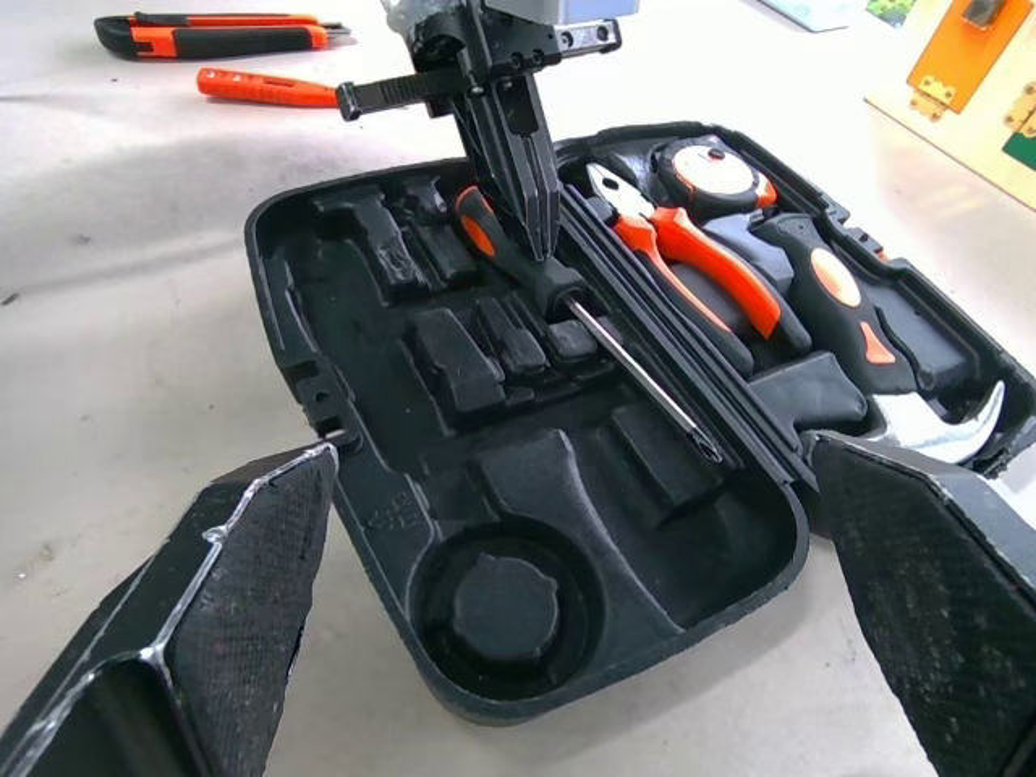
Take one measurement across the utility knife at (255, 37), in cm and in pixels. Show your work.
Real span ≈ 15.0 cm
Edges: (97, 37), (343, 37)
Apparent span = 343 - 97 = 246 px
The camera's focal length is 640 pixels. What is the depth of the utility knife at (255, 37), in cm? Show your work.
Distance from the camera = focal length × real span / apparent span = 640 × 15.0 / 246 = 39.0 cm
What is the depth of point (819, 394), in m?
0.246
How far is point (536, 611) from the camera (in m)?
0.188
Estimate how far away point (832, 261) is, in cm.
28.5
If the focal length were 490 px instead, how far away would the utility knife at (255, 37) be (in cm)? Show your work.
Distance from the camera = focal length × real span / apparent span = 490 × 15.0 / 246 = 29.9 cm
